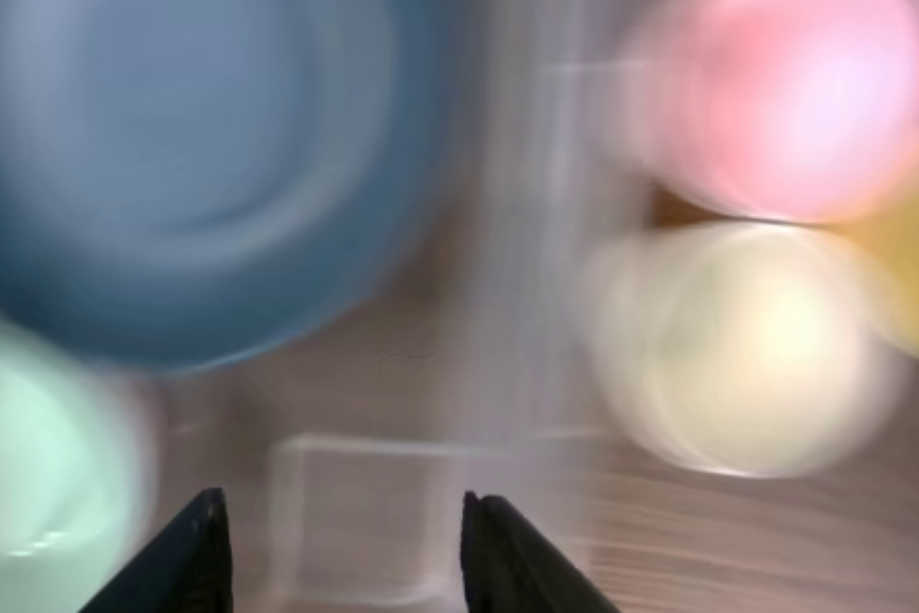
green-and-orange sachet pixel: Can't see any green-and-orange sachet.
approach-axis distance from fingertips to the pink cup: 144mm.
